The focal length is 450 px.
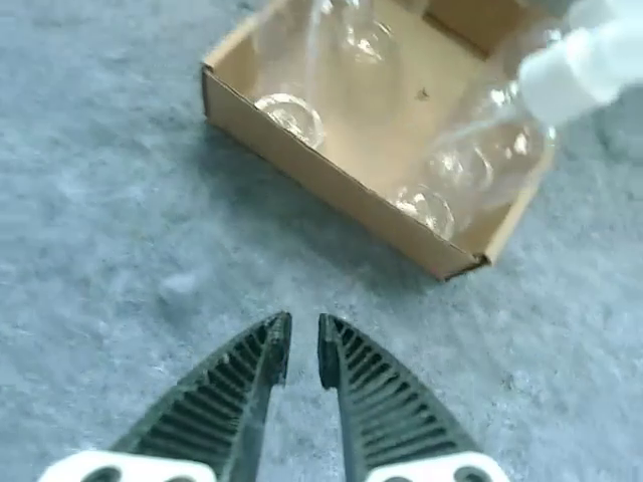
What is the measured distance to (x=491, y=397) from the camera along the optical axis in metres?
0.21

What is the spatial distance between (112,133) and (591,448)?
27.1 cm

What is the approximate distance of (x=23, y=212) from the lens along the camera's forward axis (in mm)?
197

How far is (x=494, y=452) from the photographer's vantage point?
20.1cm

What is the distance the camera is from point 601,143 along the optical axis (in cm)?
28.3

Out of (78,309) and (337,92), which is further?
(337,92)

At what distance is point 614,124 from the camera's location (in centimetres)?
29.2

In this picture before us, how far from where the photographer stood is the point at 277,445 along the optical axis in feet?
0.60

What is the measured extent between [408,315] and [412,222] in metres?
0.05

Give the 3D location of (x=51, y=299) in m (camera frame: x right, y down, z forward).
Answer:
(-0.115, 0.024, 0.187)

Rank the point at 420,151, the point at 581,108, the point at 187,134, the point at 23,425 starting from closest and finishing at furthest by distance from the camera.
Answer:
the point at 581,108 → the point at 23,425 → the point at 187,134 → the point at 420,151

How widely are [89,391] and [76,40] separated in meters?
0.17

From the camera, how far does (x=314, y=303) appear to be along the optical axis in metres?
0.21

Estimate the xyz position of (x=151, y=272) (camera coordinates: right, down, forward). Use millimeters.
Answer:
(-79, 14, 199)

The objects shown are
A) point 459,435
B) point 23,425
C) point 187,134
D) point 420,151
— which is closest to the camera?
point 459,435

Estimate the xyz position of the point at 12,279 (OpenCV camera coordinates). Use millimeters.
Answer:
(-132, 16, 186)

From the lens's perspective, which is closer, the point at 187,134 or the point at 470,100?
the point at 187,134

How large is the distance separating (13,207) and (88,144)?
43 mm

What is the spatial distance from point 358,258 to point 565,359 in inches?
4.49

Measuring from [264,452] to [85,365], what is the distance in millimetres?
79

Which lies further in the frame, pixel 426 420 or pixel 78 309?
pixel 78 309

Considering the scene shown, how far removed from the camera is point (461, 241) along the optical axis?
22.3 cm

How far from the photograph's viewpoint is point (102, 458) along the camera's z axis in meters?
0.07
